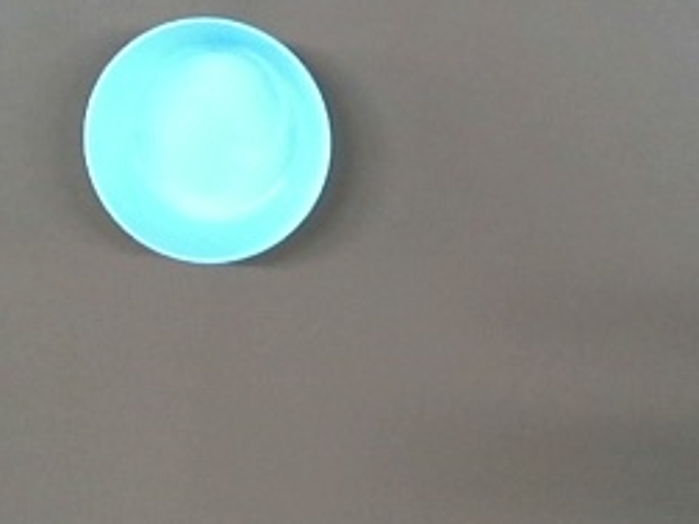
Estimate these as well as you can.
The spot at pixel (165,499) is 0 millimetres above the table.
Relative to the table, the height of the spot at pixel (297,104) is 19 millimetres.
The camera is 560 millimetres above the table.
